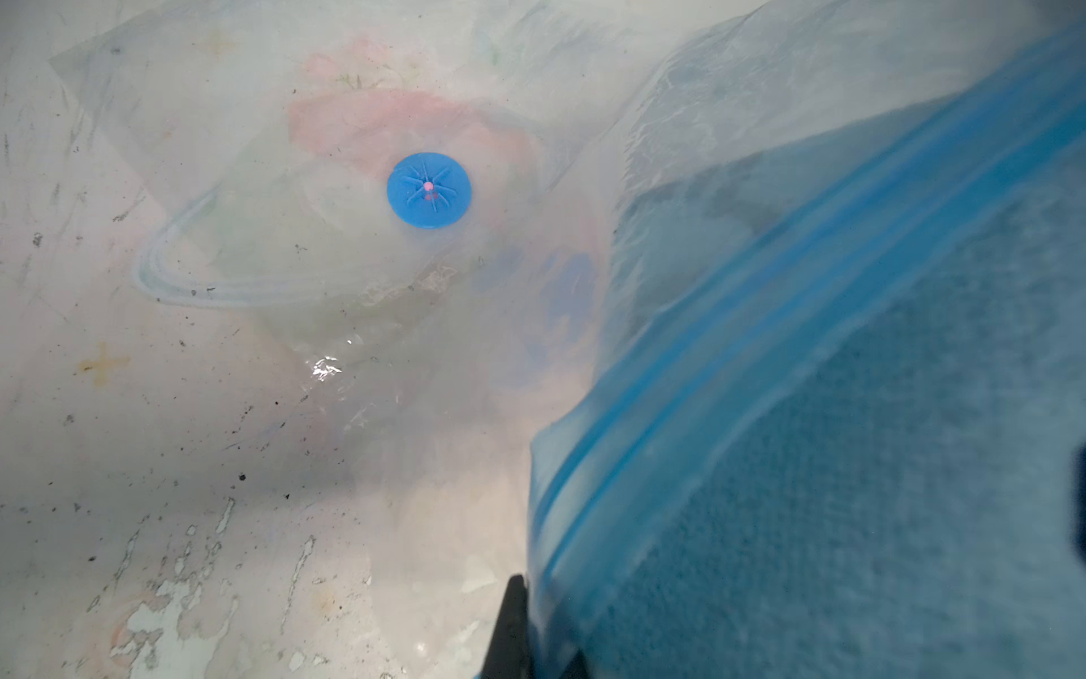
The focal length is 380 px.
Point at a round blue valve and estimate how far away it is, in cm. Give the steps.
Location: (427, 180)
Edge pixels: (387, 190), (471, 190)
Apparent size = 471 - 387 = 84 px
Real size ≈ 5.5 cm
Depth = focal length × real size / apparent size = 380 × 5.5 / 84 = 24.9 cm
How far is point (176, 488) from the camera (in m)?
0.20
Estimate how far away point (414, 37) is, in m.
0.28
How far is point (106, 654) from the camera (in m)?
0.18
